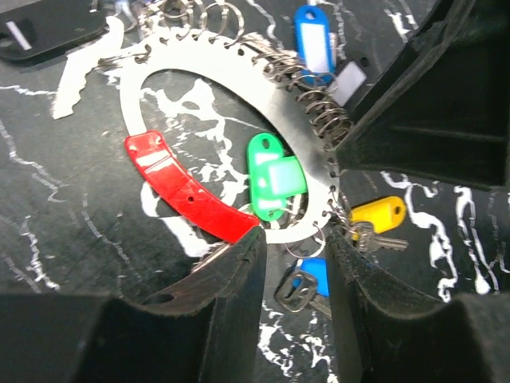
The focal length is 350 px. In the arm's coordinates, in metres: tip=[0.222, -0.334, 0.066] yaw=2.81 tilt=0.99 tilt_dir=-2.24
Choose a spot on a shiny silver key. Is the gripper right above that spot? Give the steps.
Shiny silver key: pixel (81, 59)
Where the gripper would land: (255, 228)
Error right in the picture ≈ -0.086 m
Error up in the picture ≈ 0.079 m
Picture right, in the arm's axes = (cos(yaw), sin(yaw)) = (cos(2.81), sin(2.81)) = (-0.946, 0.326)
Picture up, in the arm's axes = (-sin(yaw), cos(yaw)) = (-0.326, -0.946)
Move = error right × picture right + error up × picture up = -0.086 × (-0.946, 0.326) + 0.079 × (-0.326, -0.946) = (0.056, -0.103) m
Target = tip + move = (0.222, -0.334) + (0.056, -0.103) = (0.278, -0.437) m
Distance to move = √(0.056² + (-0.103)²) = 0.117 m
Lined up (within 0.02 m)? 0.117 ≥ 0.02, so no
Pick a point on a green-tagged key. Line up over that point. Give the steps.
Green-tagged key: pixel (281, 183)
Where the gripper would land: (255, 228)
Error right in the picture ≈ 0.012 m
Error up in the picture ≈ 0.026 m
Picture right, in the arm's axes = (cos(yaw), sin(yaw)) = (cos(2.81), sin(2.81)) = (-0.946, 0.326)
Picture up, in the arm's axes = (-sin(yaw), cos(yaw)) = (-0.326, -0.946)
Move = error right × picture right + error up × picture up = 0.012 × (-0.946, 0.326) + 0.026 × (-0.326, -0.946) = (-0.020, -0.021) m
Target = tip + move = (0.222, -0.334) + (-0.020, -0.021) = (0.202, -0.355) m
Distance to move = √((-0.020)² + (-0.021)²) = 0.029 m
Lined up already (within 0.02 m)? 0.029 ≥ 0.02, so no
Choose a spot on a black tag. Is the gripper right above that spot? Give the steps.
Black tag: pixel (32, 32)
Where the gripper would land: (255, 228)
Error right in the picture ≈ -0.104 m
Error up in the picture ≈ 0.088 m
Picture right, in the arm's axes = (cos(yaw), sin(yaw)) = (cos(2.81), sin(2.81)) = (-0.946, 0.326)
Picture up, in the arm's axes = (-sin(yaw), cos(yaw)) = (-0.326, -0.946)
Move = error right × picture right + error up × picture up = -0.104 × (-0.946, 0.326) + 0.088 × (-0.326, -0.946) = (0.070, -0.117) m
Target = tip + move = (0.222, -0.334) + (0.070, -0.117) = (0.292, -0.451) m
Distance to move = √(0.070² + (-0.117)²) = 0.136 m
Lined up (within 0.02 m)? 0.136 ≥ 0.02, so no
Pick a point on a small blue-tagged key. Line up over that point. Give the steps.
Small blue-tagged key: pixel (311, 25)
Where the gripper would land: (255, 228)
Error right in the picture ≈ 0.030 m
Error up in the picture ≈ 0.120 m
Picture right, in the arm's axes = (cos(yaw), sin(yaw)) = (cos(2.81), sin(2.81)) = (-0.946, 0.326)
Picture up, in the arm's axes = (-sin(yaw), cos(yaw)) = (-0.326, -0.946)
Move = error right × picture right + error up × picture up = 0.030 × (-0.946, 0.326) + 0.120 × (-0.326, -0.946) = (-0.068, -0.104) m
Target = tip + move = (0.222, -0.334) + (-0.068, -0.104) = (0.154, -0.438) m
Distance to move = √((-0.068)² + (-0.104)²) = 0.124 m
Lined up already (within 0.02 m)? 0.124 ≥ 0.02, so no
